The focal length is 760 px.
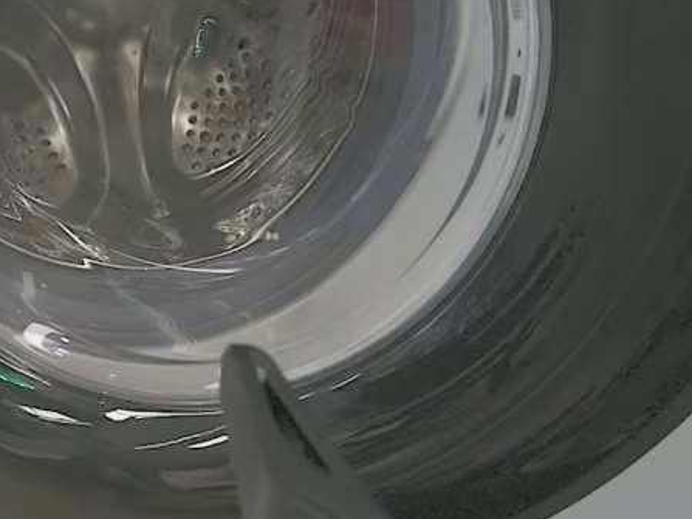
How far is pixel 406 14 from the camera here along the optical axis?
39.6 centimetres

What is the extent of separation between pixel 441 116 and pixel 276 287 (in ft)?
0.41

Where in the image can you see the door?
[655,85]

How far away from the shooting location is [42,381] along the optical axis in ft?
1.23

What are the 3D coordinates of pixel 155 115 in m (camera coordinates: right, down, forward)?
(-0.098, -0.076, 0.395)

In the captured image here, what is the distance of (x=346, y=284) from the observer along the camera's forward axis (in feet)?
1.44

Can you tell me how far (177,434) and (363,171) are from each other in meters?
0.17

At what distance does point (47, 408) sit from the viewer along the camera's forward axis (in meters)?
0.38

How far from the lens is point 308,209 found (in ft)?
1.45

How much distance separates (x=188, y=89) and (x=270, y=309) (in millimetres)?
132

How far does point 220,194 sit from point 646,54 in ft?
0.67

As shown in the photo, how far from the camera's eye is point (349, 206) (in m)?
0.44

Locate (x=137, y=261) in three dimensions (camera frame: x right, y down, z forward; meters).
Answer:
(-0.116, 0.002, 0.424)

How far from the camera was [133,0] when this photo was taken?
1.180ft

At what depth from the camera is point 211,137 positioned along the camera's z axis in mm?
411
